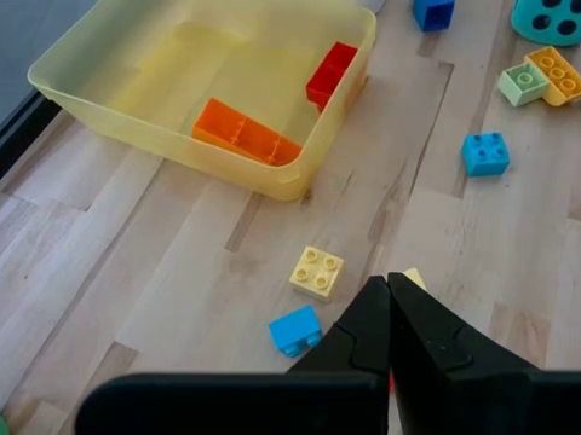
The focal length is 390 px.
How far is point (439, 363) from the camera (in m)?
0.06
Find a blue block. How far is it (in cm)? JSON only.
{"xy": [294, 330], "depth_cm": 26.4}
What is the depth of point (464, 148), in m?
0.35
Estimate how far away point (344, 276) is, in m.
0.31
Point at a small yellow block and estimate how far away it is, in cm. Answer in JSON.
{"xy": [316, 273], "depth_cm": 29.4}
